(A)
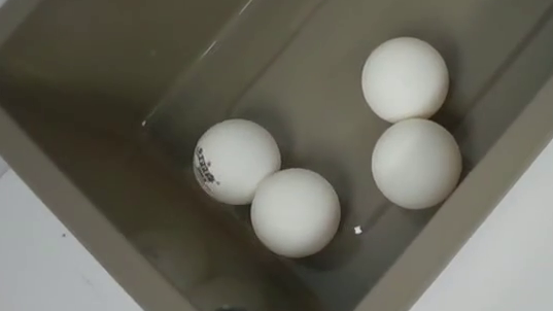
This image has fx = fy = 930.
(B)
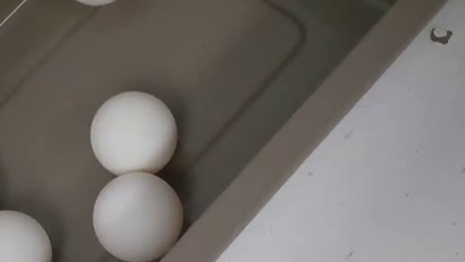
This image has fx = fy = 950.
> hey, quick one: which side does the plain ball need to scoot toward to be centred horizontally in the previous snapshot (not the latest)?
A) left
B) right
A
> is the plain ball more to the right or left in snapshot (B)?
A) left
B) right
A
